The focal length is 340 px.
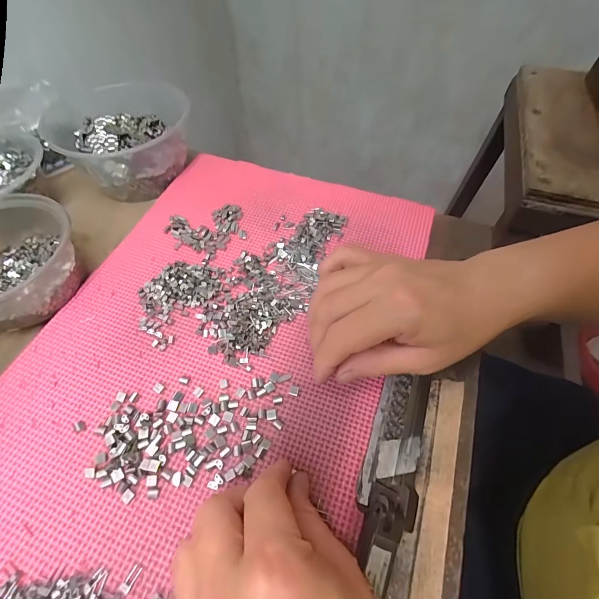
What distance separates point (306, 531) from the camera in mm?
163

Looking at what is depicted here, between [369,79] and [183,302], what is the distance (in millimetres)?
755

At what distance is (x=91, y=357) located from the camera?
259 millimetres

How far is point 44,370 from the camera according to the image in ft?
0.829

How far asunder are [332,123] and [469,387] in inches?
36.01

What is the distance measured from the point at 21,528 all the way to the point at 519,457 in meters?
0.467

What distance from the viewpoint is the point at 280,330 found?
0.884 feet

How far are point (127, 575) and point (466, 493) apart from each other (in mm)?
205

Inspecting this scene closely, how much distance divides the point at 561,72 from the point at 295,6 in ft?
1.665

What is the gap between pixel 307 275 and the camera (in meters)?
0.296

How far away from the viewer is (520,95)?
0.482 metres

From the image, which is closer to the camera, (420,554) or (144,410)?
(420,554)

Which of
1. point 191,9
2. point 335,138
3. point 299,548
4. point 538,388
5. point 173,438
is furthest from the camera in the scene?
point 335,138

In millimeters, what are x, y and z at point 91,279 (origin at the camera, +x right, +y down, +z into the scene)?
(-184, -18, 301)

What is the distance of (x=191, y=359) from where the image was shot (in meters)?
0.258

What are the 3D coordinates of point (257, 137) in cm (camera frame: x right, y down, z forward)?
(-13.4, -51.4, 108.0)

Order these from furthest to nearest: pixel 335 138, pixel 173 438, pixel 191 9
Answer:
pixel 335 138 → pixel 191 9 → pixel 173 438

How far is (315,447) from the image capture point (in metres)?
0.221

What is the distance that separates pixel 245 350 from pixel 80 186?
0.286 meters

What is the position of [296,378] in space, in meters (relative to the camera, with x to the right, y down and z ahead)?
(-0.002, 0.057, 0.248)

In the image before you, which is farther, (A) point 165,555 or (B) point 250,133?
(B) point 250,133

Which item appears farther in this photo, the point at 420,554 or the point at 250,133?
the point at 250,133

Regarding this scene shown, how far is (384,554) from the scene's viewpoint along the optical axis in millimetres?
180
